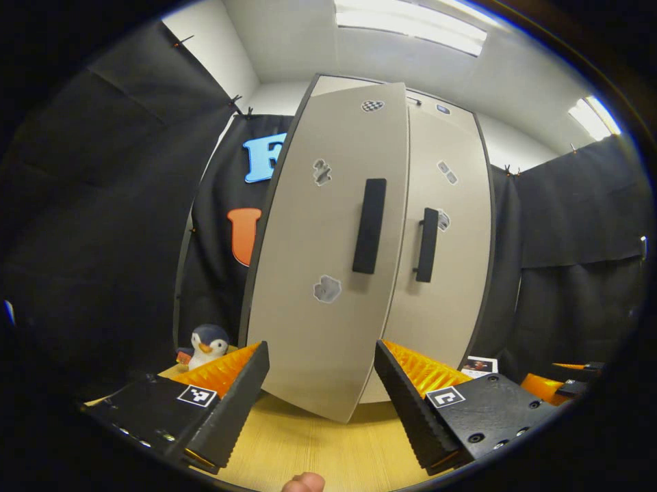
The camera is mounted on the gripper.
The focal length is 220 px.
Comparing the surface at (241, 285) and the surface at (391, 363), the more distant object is the surface at (241, 285).
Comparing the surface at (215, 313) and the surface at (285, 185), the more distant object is the surface at (215, 313).
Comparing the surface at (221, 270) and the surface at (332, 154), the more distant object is the surface at (221, 270).
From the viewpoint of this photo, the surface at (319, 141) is 15.8 inches away.
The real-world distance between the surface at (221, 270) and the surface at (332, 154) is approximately 32.4 inches.
